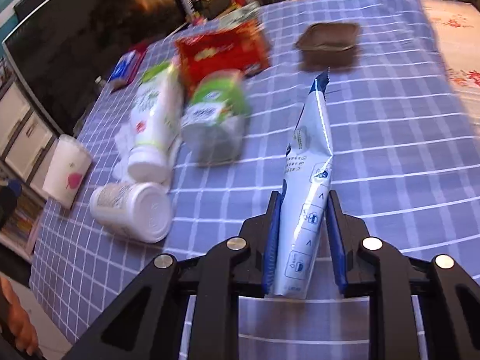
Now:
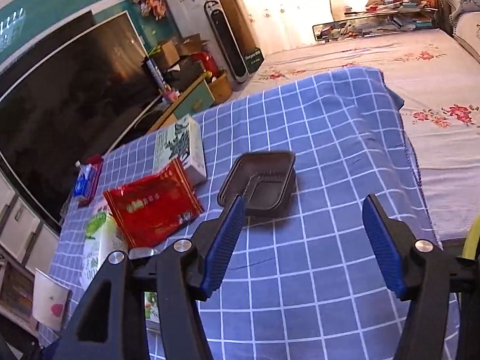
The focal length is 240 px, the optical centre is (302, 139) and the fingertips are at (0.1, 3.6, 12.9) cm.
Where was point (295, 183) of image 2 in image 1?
[356, 50]
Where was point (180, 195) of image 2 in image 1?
[251, 48]
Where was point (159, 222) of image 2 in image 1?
[226, 70]
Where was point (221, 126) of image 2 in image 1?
[285, 14]
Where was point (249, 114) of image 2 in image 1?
[311, 8]
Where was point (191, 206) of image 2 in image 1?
[259, 59]
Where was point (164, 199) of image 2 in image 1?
[234, 51]
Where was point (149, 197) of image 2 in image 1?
[223, 46]
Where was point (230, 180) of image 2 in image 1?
[305, 36]
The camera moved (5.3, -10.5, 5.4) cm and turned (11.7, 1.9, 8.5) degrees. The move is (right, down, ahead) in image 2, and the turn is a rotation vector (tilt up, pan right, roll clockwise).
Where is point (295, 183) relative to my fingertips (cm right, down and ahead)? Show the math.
Match in image 1: (356, 50)
Lens distortion: too large to triangulate
Estimated depth ≈ 24.2 cm
Right of the camera = (x - centre x) · depth / focal length = (295 - 302) · 24.2 / 240 = -0.7 cm
Down from the camera = (y - centre y) · depth / focal length = (183 - 139) · 24.2 / 240 = 4.4 cm
Offset = (right, down, depth) - fingertips = (-0.7, 4.4, 24.2) - (0.1, 3.6, 12.9) = (-0.8, 0.8, 11.3) cm
Between the fingers? no
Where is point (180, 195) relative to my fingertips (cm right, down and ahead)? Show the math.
Match in image 1: (251, 48)
Lens distortion: too large to triangulate
Estimated depth ≈ 23.6 cm
Right of the camera ≈ -13.6 cm
Down from the camera ≈ 6.2 cm
Offset = (right, down, depth) - fingertips = (-13.6, 6.2, 23.6) - (0.1, 3.6, 12.9) = (-13.7, 2.6, 10.7) cm
Between the fingers? no
